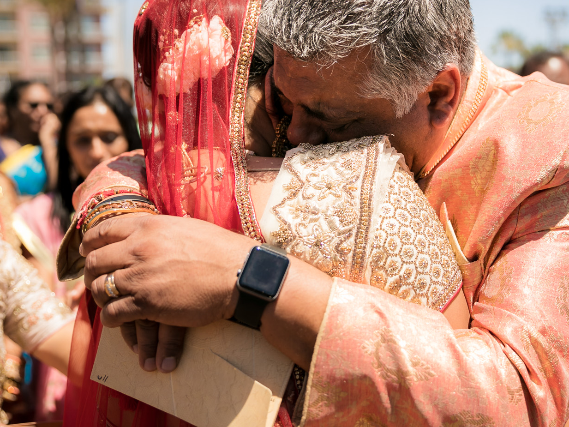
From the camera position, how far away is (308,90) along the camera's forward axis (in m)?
1.29

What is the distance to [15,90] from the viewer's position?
659 centimetres

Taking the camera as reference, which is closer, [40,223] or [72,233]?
[72,233]

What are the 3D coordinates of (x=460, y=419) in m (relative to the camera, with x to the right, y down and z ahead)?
(0.28, 0.33, 1.09)

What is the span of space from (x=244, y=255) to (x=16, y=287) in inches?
53.6

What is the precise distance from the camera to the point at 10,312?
88.1 inches

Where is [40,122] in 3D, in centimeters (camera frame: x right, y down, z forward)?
(-208, -78, 624)

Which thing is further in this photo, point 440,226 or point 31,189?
point 31,189

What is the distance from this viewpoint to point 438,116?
1401 millimetres

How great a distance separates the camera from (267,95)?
1434mm

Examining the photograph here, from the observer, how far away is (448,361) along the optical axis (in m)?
1.09

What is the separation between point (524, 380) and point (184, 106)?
0.76 metres

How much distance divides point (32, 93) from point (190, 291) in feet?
18.9

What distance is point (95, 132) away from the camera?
3839 millimetres

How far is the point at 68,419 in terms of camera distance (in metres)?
1.68

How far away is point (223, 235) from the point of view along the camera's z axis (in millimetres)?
1165

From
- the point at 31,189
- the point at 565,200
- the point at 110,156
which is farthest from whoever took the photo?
the point at 31,189

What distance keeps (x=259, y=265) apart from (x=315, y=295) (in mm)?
99

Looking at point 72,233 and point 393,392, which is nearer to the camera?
point 393,392

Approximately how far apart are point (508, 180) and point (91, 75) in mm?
64991

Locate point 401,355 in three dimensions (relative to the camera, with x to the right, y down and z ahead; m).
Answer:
(0.18, 0.22, 1.08)

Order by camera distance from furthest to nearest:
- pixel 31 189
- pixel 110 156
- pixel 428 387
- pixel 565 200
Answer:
pixel 31 189 → pixel 110 156 → pixel 565 200 → pixel 428 387

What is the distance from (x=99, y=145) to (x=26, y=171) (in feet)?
4.91
